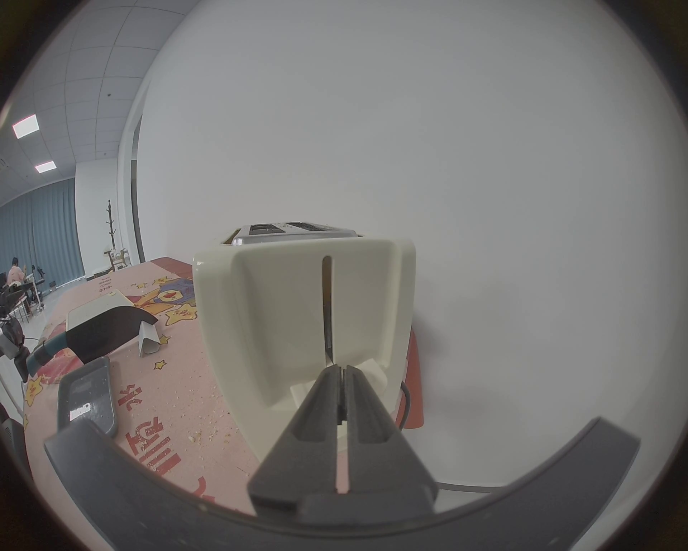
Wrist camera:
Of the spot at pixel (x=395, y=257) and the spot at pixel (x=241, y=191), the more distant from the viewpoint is the spot at pixel (x=241, y=191).
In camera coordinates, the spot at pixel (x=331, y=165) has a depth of 28.0 centimetres.
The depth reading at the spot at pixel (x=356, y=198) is 27.9 centimetres.
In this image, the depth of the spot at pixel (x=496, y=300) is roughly 22.7 centimetres.
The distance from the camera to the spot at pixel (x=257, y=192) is 36.3 centimetres.
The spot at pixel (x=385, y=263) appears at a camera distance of 9.3 centimetres.
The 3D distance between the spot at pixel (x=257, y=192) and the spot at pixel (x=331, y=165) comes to 18.8 centimetres.
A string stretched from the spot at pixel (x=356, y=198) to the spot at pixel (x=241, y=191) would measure 29.5 centimetres.
